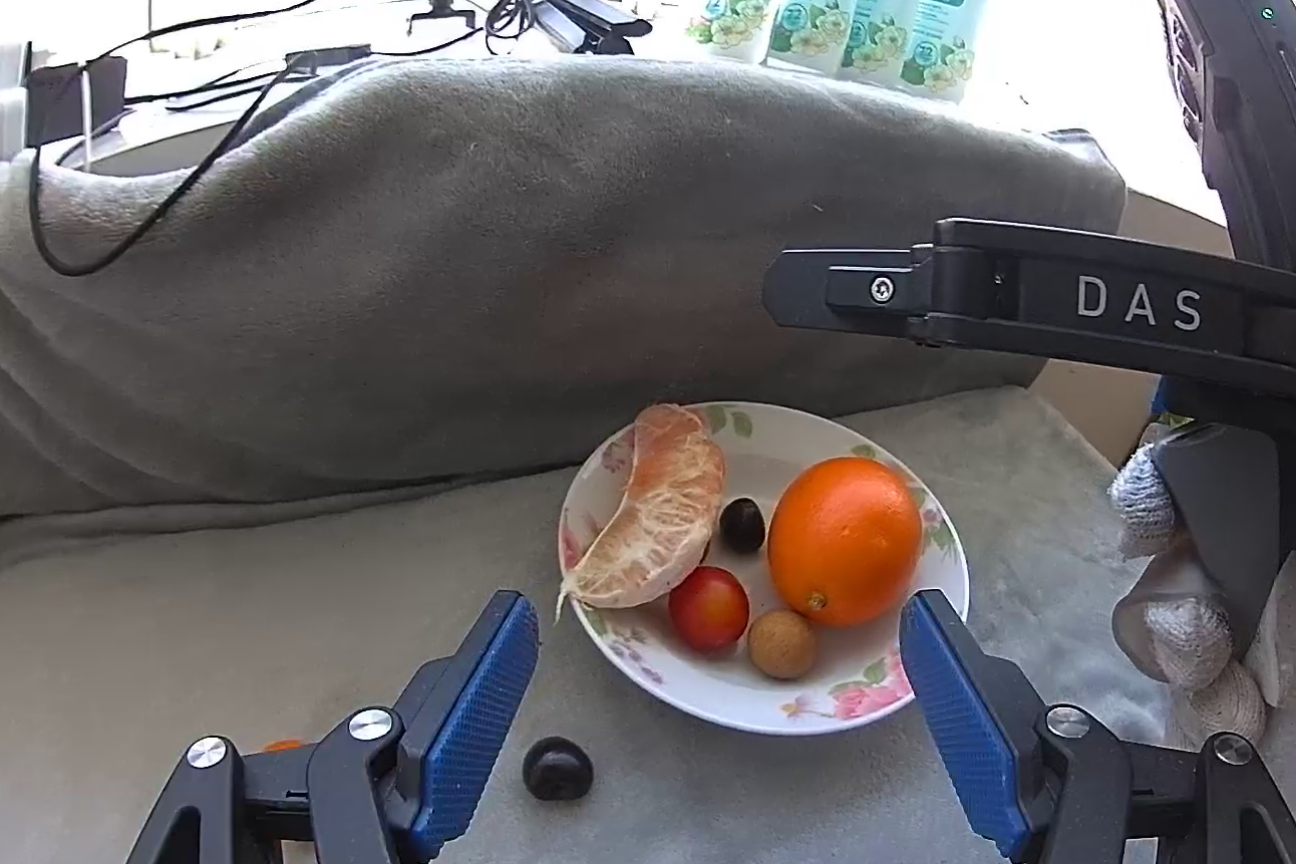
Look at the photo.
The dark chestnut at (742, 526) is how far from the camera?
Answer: 0.271 meters
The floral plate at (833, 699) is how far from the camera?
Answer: 0.210 meters
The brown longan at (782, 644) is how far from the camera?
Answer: 0.221 meters
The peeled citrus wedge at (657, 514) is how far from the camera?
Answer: 0.229 meters
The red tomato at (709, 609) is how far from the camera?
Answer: 0.227 meters
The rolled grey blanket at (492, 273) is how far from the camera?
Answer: 0.212 meters
